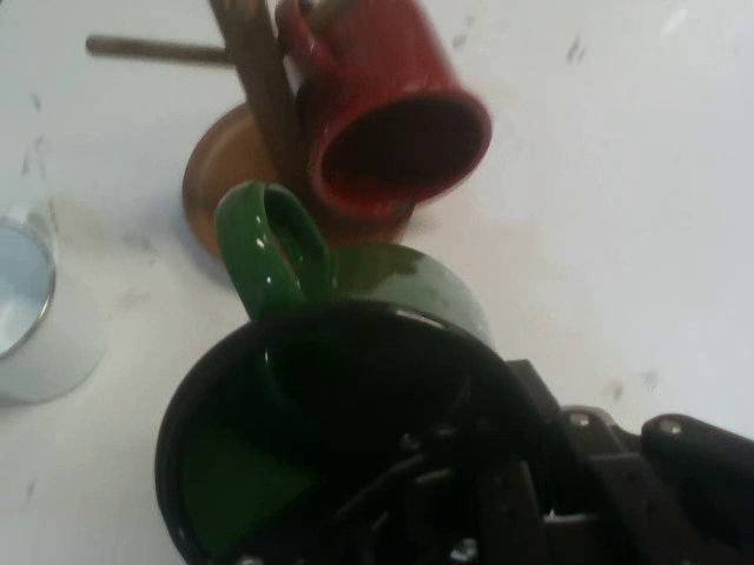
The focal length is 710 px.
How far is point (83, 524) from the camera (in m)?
0.40
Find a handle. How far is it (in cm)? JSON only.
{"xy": [312, 55], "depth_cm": 32.9}
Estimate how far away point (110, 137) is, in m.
0.50
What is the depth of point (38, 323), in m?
0.36
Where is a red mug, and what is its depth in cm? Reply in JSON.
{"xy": [396, 132], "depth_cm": 42.6}
